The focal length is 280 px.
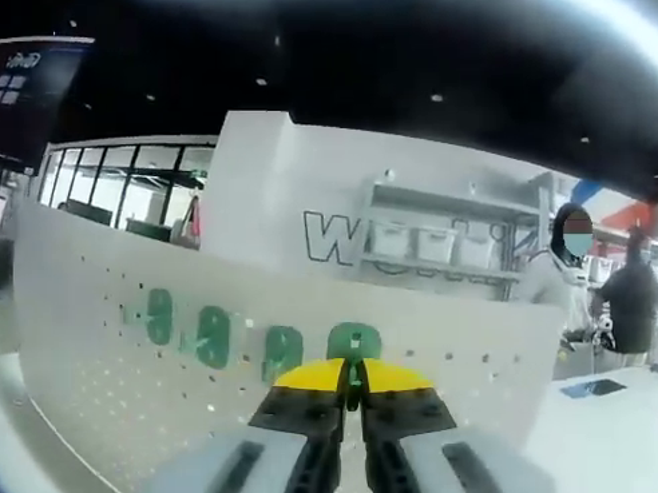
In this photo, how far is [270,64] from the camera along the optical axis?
2058mm

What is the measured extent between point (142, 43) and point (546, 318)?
3.166 m

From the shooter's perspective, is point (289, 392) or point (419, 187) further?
point (419, 187)

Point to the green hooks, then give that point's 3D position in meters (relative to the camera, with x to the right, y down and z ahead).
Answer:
(214, 336), at (-0.079, 0.063, 0.179)

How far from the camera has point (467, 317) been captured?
0.160 meters

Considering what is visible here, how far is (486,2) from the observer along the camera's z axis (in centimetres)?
107.8

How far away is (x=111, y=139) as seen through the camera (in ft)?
12.122

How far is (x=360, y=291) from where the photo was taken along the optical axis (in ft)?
0.558

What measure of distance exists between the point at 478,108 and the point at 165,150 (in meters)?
4.224

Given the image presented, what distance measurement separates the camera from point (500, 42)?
1344 millimetres

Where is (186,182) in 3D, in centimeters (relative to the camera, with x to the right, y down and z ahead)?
(-201.0, -86.1, 354.3)

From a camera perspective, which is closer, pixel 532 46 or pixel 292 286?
pixel 292 286

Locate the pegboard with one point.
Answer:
(104, 366)

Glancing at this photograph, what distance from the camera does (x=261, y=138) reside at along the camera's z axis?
2.701m

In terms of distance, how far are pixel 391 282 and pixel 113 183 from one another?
15.648 feet

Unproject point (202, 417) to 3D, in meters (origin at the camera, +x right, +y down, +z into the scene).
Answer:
(-0.100, 0.134, 0.175)

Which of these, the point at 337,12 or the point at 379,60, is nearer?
the point at 337,12

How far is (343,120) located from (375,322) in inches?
112.15

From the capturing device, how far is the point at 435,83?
6.358ft
